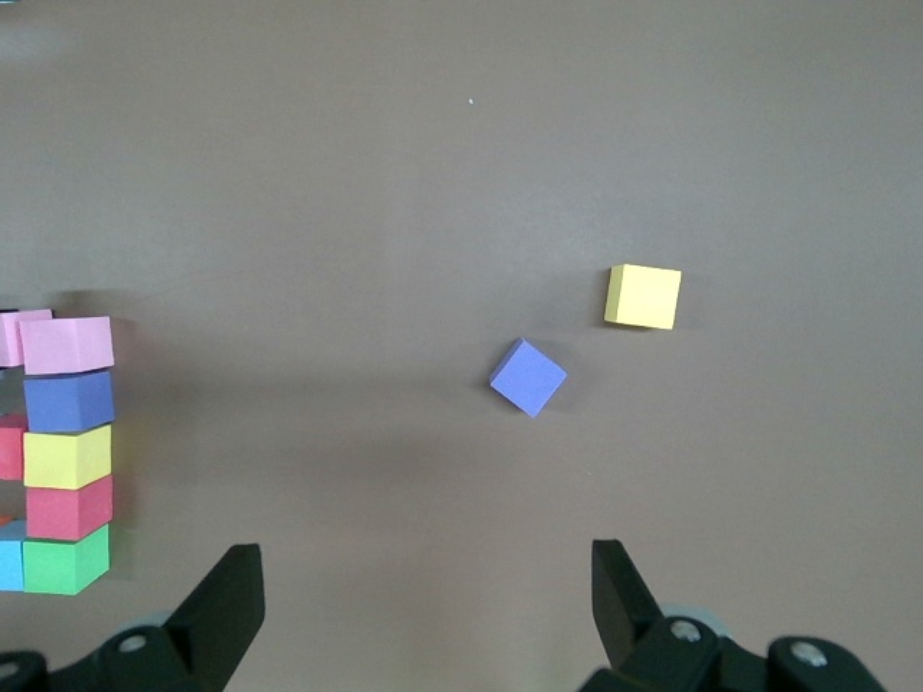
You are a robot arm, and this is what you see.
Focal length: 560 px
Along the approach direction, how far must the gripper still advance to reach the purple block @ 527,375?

roughly 17.0 inches

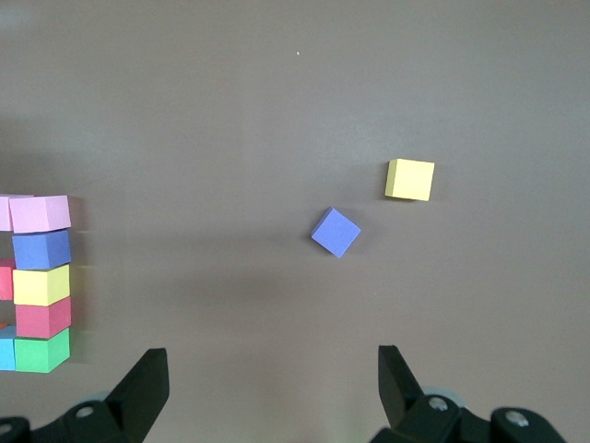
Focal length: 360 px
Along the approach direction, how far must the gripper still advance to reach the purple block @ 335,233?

roughly 16.9 inches

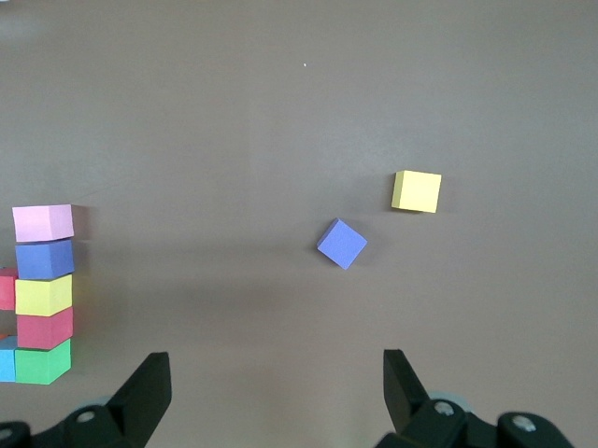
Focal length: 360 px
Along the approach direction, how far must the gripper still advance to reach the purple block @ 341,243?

roughly 17.0 inches

